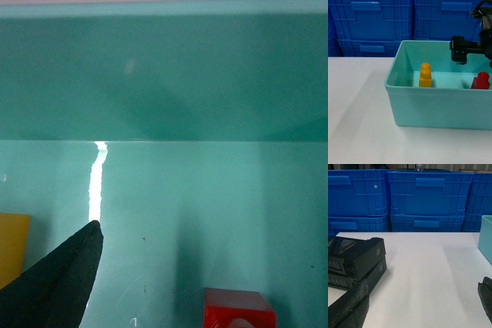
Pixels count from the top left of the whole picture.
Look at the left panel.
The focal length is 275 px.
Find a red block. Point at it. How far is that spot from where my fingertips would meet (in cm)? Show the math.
Where the fingertips would meet: pixel (214, 233), depth ≈ 10.1 cm
Red block: pixel (239, 308), depth ≈ 11.5 cm
Forward = object depth − fingertip depth = 11.5 − 10.1 = 1.4 cm
Right of the fingertips ≈ 1.2 cm
Down from the fingertips ≈ 3.5 cm
Straight-line distance = √(forward² + right² + down²) = √(1.4² + 1.2² + 3.5²) = 4.0 cm
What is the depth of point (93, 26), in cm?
8.0
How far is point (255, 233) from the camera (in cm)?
15.9
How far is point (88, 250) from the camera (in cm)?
8.6
